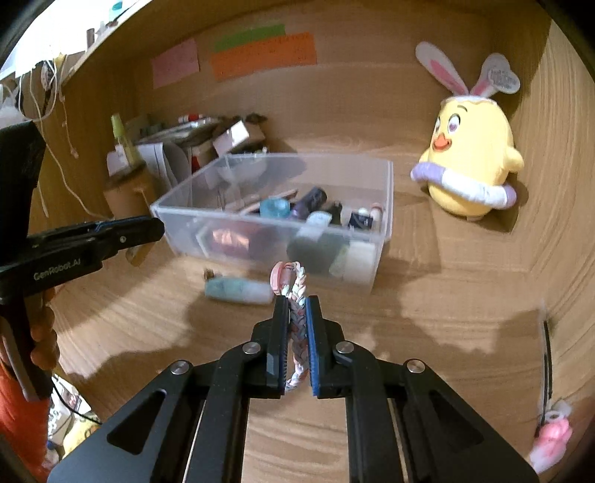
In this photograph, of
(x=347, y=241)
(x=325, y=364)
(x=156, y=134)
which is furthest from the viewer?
(x=156, y=134)

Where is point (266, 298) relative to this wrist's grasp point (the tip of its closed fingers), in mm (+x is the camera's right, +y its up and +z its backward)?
(-26, -11, -77)

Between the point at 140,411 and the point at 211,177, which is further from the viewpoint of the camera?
the point at 211,177

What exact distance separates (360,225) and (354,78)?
26.8cm

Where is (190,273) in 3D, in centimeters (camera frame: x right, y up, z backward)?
(-12.4, -3.2, -25.6)

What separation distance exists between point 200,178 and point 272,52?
267 mm

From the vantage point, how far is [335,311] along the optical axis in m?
0.20

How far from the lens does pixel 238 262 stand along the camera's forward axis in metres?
0.25

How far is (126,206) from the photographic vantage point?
0.28m

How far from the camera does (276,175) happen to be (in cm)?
33.5

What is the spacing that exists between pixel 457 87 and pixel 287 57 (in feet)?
0.94

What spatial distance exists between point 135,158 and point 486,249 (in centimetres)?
57.2

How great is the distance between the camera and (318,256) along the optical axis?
0.19 meters

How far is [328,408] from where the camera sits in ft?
0.43

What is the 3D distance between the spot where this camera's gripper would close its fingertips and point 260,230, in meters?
0.09

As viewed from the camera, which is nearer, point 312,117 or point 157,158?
point 157,158

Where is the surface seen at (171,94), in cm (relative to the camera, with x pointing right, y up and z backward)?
(-28.1, 35.2, -38.8)

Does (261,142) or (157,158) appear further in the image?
(261,142)

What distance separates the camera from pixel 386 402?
47 millimetres

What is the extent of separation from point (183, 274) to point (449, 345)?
292mm

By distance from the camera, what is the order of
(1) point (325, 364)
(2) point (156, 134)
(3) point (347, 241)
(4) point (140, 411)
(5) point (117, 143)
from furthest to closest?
(2) point (156, 134)
(5) point (117, 143)
(3) point (347, 241)
(1) point (325, 364)
(4) point (140, 411)

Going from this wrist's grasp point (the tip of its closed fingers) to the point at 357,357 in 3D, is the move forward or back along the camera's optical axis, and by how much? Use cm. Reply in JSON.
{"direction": "back", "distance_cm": 6.1}

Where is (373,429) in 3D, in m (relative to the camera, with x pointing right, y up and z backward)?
(0.019, -0.044, -0.039)

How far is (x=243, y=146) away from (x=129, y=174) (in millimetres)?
208

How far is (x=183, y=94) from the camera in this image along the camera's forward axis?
386 millimetres

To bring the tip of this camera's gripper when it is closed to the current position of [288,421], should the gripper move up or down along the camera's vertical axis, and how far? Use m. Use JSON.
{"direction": "down", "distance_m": 0.086}

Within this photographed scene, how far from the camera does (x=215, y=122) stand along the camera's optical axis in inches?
14.07
